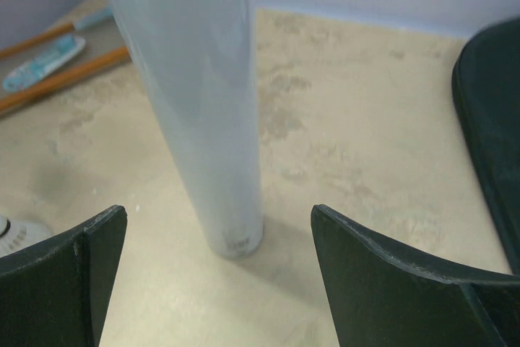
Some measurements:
If a scanner read the photo column by column starting from the right, which would it reach first: the shuttlecock seen at (12, 234) or the white-silver tube seen at (189, 36)?

The white-silver tube.

Drawing a vertical divider line midway between the white-silver tube seen at (189, 36) and the shuttlecock seen at (12, 234), which side of it is the white-silver tube seen at (189, 36) on, left or right?

Right.

With view-space z negative in front of the camera, would the white-silver tube seen at (189, 36) or the shuttlecock seen at (12, 234) have a z of smaller magnitude? Answer the white-silver tube seen at (189, 36) or the shuttlecock seen at (12, 234).

The white-silver tube.

